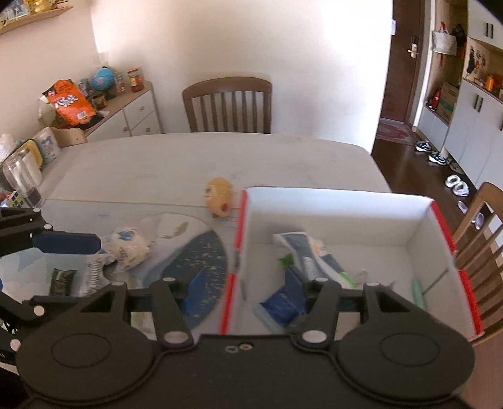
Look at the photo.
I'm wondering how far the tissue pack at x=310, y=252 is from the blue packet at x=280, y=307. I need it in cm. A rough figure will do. 8 cm or so.
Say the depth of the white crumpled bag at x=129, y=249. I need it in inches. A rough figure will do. Close to 13 in.
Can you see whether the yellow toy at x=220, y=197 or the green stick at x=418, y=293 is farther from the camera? That would be the yellow toy.
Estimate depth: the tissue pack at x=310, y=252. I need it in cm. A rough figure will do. Roughly 28 cm.
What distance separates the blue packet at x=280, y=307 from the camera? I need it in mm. 277 mm.
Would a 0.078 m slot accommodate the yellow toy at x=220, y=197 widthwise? Yep
